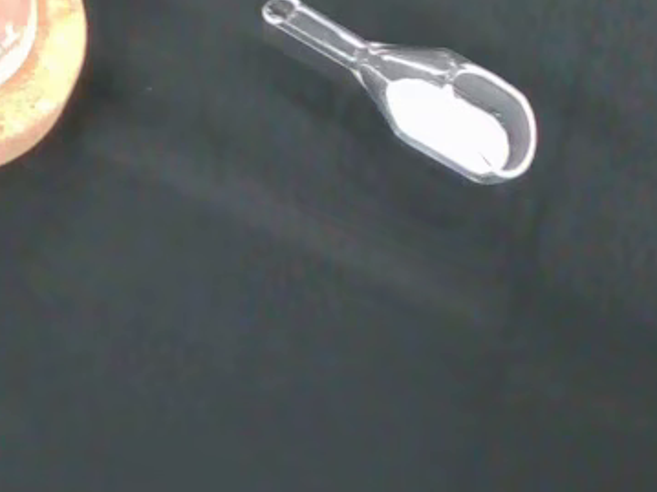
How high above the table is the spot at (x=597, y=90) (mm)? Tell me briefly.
It's 0 millimeters up.

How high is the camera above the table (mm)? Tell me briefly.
The camera is at 341 millimeters.

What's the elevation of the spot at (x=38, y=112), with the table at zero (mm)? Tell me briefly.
Its height is 28 millimeters.

